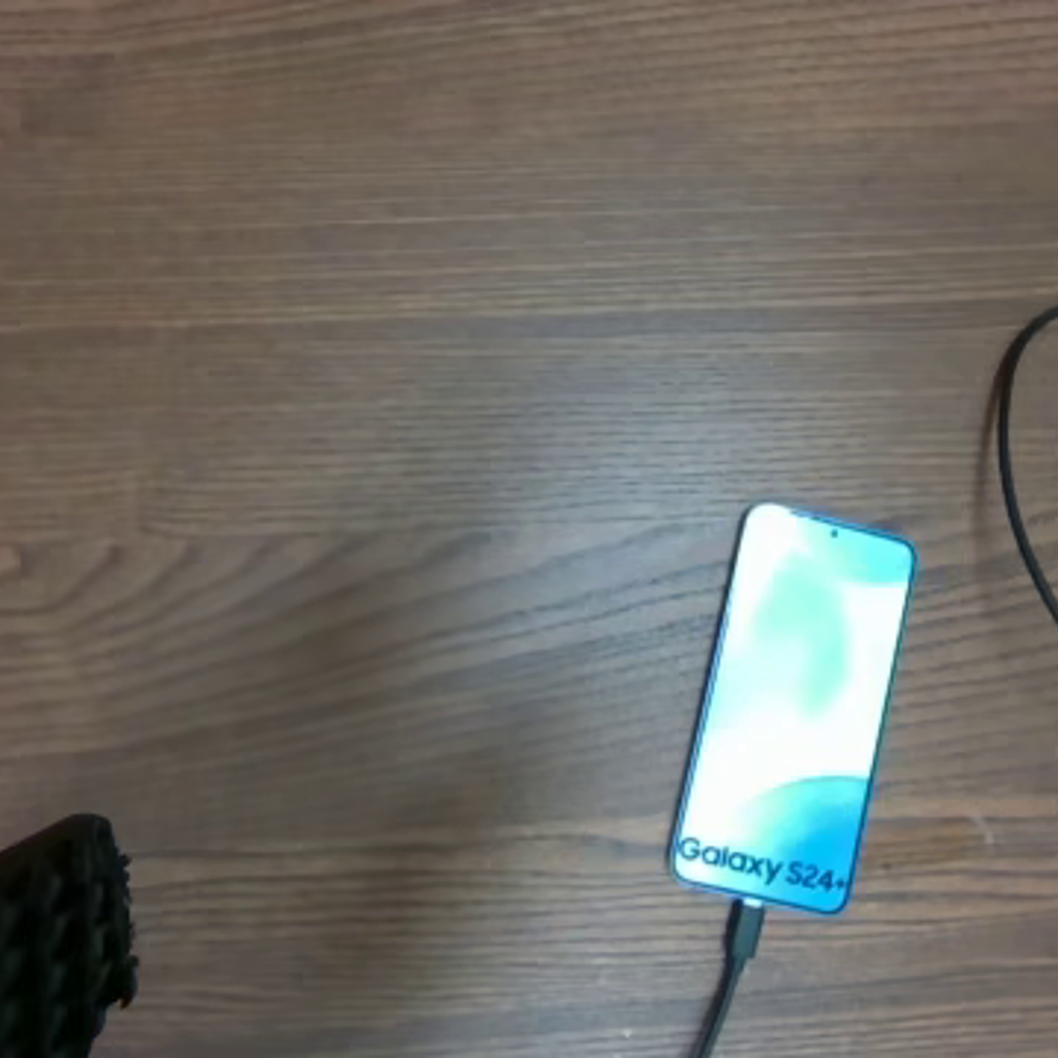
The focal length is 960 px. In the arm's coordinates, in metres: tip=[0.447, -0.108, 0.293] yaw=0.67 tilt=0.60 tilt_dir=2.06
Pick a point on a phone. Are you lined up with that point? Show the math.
Phone: pixel (803, 671)
Where the gripper would land if lowered straight down: (495, 707)
Offset right in the image ≈ 0.126 m
Offset up in the image ≈ 0.015 m
Image right, in the arm's axes = (cos(yaw), sin(yaw)) = (cos(0.67), sin(0.67)) = (0.784, 0.621)
Image up, in the arm's axes = (-sin(yaw), cos(yaw)) = (-0.621, 0.784)
Move = offset right * image right + offset up * image up = 0.126 * (0.784, 0.621) + 0.015 * (-0.621, 0.784) = (0.089, 0.090) m
New position = tip + move = (0.447, -0.108) + (0.089, 0.090) = (0.536, -0.018) m
Length of the move = sqrt(0.089^2 + 0.090^2) = 0.127 m
Lined up (within 0.02 m)? 0.127 >= 0.02, so no
